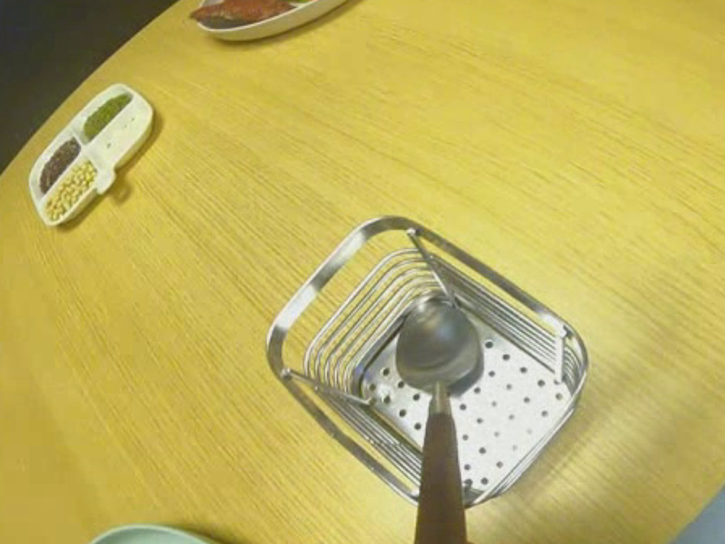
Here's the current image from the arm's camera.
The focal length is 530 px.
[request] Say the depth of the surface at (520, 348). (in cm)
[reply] 24.6 centimetres
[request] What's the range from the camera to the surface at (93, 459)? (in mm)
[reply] 329 millimetres
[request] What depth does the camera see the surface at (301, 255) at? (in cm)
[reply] 34.1 centimetres
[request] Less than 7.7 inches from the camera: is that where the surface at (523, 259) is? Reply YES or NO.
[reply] NO
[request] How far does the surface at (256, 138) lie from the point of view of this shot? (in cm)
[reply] 42.1 centimetres
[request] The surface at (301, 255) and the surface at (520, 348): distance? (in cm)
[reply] 15.9 centimetres
